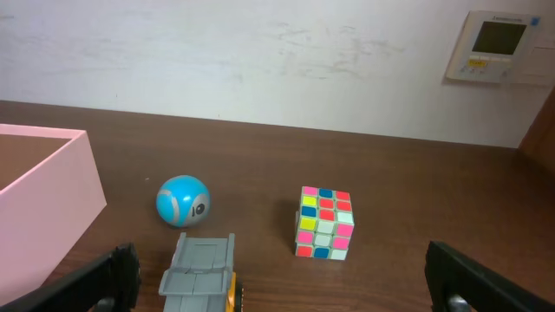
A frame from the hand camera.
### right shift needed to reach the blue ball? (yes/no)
no

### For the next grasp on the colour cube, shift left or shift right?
right

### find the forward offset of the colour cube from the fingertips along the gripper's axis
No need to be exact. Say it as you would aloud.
seven inches

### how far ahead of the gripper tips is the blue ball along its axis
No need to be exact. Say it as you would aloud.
seven inches

